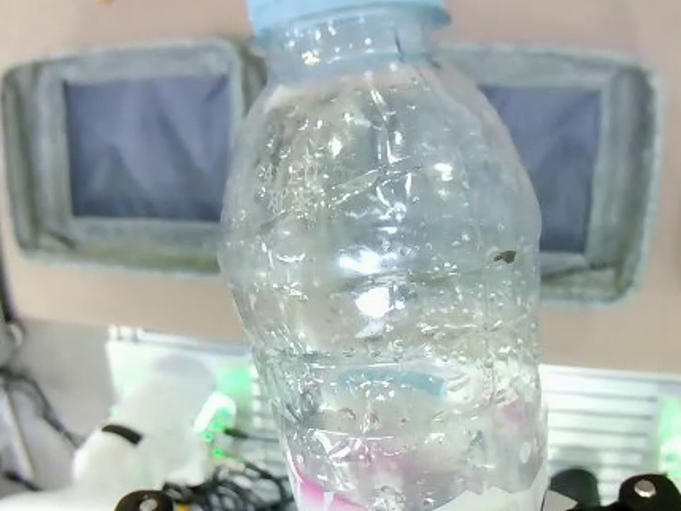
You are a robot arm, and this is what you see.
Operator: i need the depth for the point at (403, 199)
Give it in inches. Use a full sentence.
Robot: The range from the camera to the point at (403, 199) is 3.2 inches.
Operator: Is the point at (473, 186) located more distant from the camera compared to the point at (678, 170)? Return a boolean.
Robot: false
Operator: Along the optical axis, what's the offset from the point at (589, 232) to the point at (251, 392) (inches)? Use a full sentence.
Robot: Along the optical axis, the point at (251, 392) is offset behind the point at (589, 232) by 11.9 inches.
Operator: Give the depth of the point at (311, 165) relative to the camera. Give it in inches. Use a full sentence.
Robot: Looking through the camera, the point at (311, 165) is about 3.4 inches away.
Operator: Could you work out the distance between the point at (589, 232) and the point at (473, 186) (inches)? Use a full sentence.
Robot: From the point at (589, 232) to the point at (473, 186) it is 19.4 inches.
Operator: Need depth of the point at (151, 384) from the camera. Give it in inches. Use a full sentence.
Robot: The z-distance from the camera to the point at (151, 384) is 31.3 inches.
